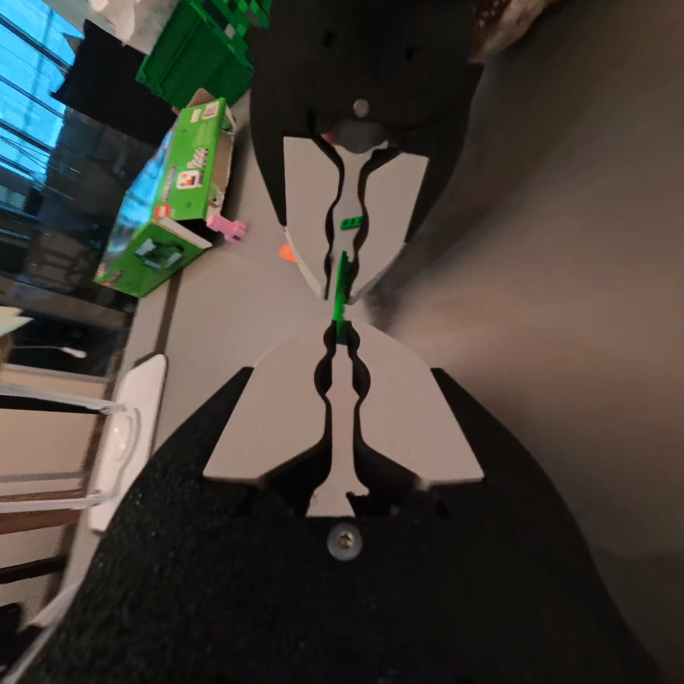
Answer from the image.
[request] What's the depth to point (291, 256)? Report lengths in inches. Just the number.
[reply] 10.8
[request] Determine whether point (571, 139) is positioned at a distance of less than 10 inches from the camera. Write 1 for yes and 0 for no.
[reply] 1
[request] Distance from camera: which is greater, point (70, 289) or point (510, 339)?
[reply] point (70, 289)
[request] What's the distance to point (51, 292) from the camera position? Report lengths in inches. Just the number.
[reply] 117.1
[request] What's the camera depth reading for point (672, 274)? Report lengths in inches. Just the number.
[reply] 4.5
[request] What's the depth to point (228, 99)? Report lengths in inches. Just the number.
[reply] 21.2
